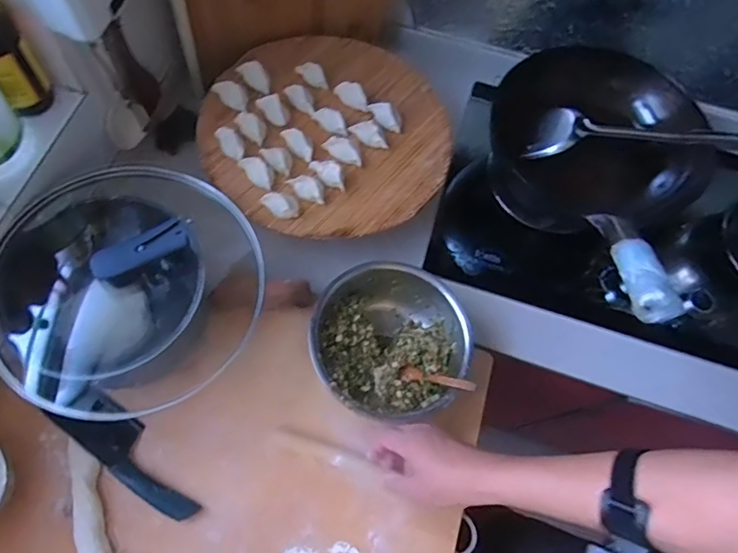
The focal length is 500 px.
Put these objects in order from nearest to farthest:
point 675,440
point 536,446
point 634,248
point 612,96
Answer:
point 634,248
point 612,96
point 675,440
point 536,446

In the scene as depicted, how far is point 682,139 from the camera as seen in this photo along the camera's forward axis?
77.1cm

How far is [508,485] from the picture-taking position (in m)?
0.510

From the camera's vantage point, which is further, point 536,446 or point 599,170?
point 536,446

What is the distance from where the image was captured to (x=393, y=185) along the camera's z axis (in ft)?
2.410

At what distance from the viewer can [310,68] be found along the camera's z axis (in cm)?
77.8

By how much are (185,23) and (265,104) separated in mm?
191

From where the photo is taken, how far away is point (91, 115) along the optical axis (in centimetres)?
69.7

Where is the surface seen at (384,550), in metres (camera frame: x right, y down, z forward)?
(0.018, 0.343, 0.626)

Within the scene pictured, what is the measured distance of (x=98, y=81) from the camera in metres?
0.658

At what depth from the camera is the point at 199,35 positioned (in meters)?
0.783

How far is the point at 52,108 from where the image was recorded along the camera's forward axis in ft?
2.119

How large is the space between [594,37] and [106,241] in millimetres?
898

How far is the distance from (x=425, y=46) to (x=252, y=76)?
0.368 m

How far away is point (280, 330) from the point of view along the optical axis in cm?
67.5

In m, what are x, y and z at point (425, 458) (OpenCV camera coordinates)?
(0.061, 0.201, 0.556)

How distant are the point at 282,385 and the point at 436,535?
0.892ft

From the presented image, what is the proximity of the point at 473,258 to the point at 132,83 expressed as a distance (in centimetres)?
59.9

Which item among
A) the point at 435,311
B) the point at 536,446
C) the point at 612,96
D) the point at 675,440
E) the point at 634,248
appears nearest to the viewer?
the point at 634,248

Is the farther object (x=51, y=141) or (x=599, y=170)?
(x=599, y=170)

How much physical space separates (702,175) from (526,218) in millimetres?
250

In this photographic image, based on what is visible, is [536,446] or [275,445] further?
[536,446]

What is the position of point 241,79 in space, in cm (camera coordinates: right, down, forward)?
(-20.4, -31.4, 77.8)
